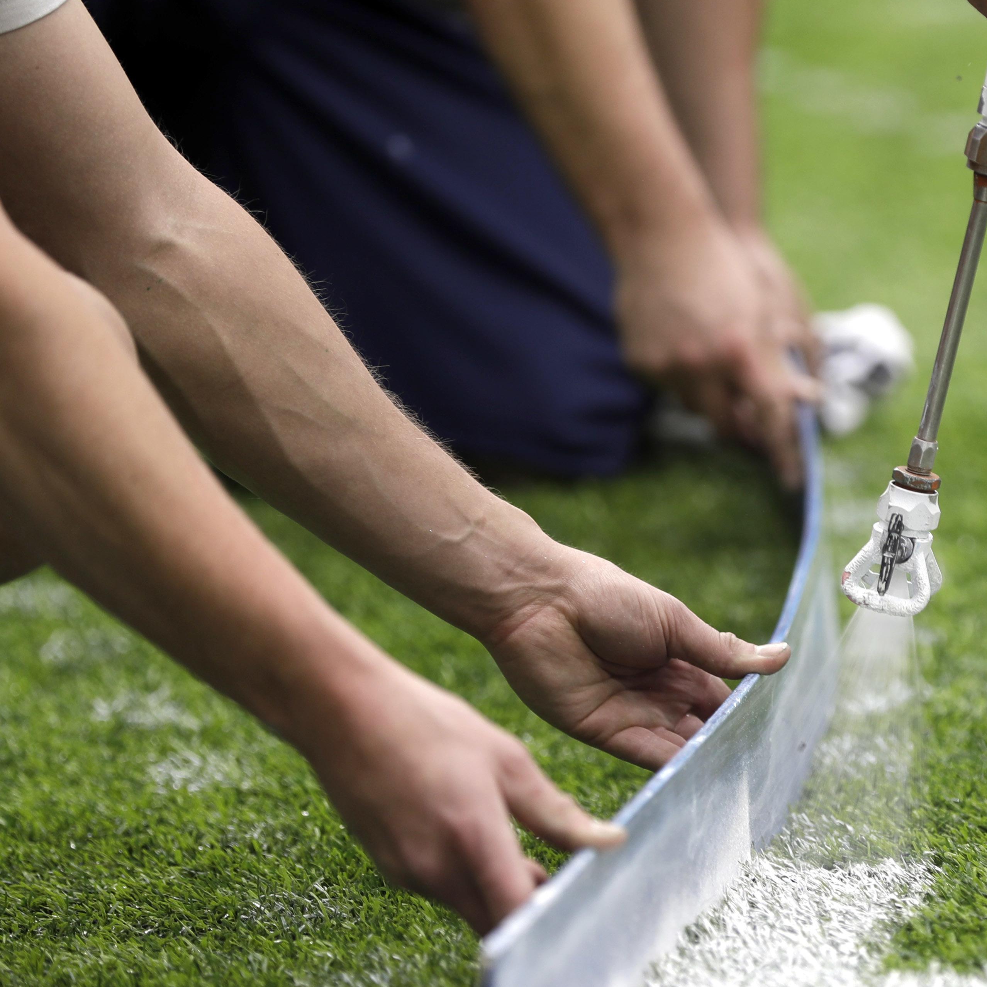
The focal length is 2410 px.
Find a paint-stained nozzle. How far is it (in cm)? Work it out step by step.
Pixel: (897, 556)
Endpoints: (881, 611), (916, 491)
Span in the image = √((916 − 881)² + (611 − 491)²) = 125 px
Actual span ≈ 6.8 cm
Distance = focal length × actual span ÷ span in the image = 2410 × 6.8 ÷ 125 = 131.1 cm
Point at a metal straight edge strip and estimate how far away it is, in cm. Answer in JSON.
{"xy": [661, 849], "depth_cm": 120.5}
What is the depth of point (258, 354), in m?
1.275
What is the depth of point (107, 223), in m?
1.272
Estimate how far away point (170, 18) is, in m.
1.951
